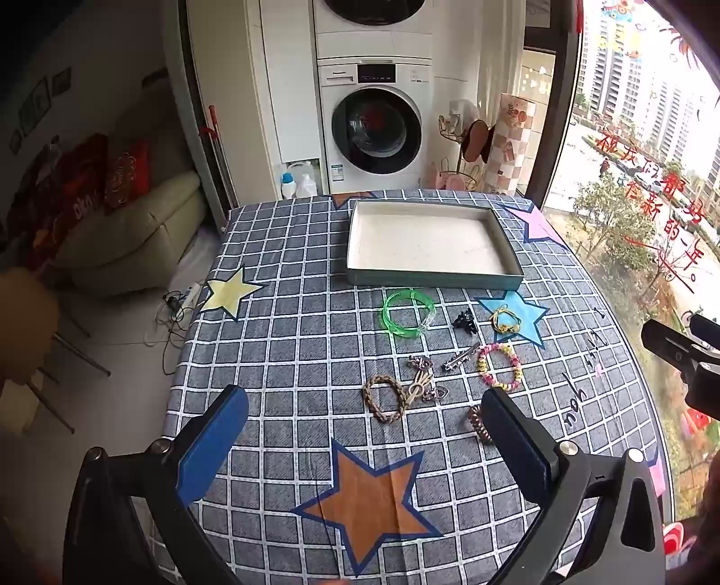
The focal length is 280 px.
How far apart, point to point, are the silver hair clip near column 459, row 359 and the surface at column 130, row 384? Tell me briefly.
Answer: Best guess: 131.6 centimetres.
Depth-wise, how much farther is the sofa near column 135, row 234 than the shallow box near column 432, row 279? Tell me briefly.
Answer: The sofa near column 135, row 234 is 41.8 centimetres farther back.
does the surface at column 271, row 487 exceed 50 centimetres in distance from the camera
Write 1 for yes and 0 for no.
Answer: 0
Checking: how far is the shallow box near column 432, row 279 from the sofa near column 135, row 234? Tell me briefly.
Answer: 115.6 centimetres
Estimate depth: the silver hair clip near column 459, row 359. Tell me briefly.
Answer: 34.6 centimetres from the camera.
